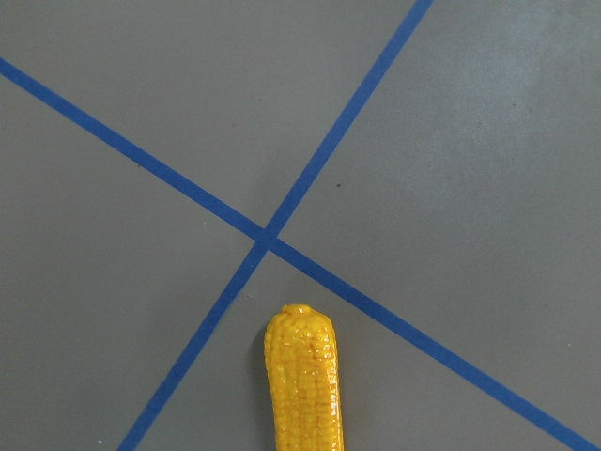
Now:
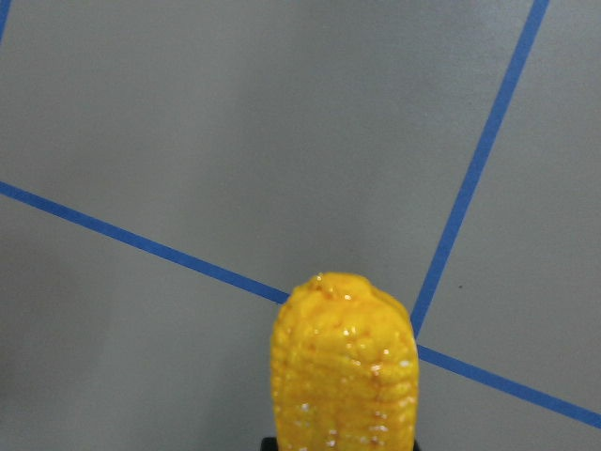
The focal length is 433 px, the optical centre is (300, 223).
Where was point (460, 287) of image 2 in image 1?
[339, 186]
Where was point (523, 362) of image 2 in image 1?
[388, 281]
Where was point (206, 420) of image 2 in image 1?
[23, 284]
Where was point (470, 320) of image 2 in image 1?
[341, 224]
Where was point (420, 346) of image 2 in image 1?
[283, 242]
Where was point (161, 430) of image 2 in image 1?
out of view
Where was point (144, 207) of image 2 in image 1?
[23, 33]
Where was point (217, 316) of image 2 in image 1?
[69, 166]
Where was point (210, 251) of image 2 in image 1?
[82, 94]
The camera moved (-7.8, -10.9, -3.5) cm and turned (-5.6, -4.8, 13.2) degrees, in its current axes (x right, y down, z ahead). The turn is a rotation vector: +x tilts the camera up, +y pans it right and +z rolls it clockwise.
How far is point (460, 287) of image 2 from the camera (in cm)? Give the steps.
Same point in image 1: (339, 186)
Lens distortion: small
Without the rotation = (339, 186) rotated by (5.6, 4.8, -13.2) degrees = (362, 130)
Parallax in y = 130 - 287 = -157 px
Pixels from centre = 130 - 223 = -93 px
Depth = (focal length * move down - pixels from centre * move ahead) / parallax = (433 * (-10.9) - (-93) * (-3.5)) / (-157) = (-4719.7 - 325.5) / (-157) = -5045.2 / (-157) = 32.1 cm
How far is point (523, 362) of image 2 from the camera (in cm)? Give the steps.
Same point in image 1: (388, 281)
Lens distortion: small
Without the rotation = (388, 281) rotated by (5.6, 4.8, -13.2) degrees = (432, 213)
Parallax in y = 213 - 362 = -149 px
Pixels from centre = 213 - 223 = -10 px
Depth = (focal length * move down - pixels from centre * move ahead) / parallax = (433 * (-10.9) - (-10) * (-3.5)) / (-149) = (-4719.7 - 35) / (-149) = -4754.7 / (-149) = 31.9 cm
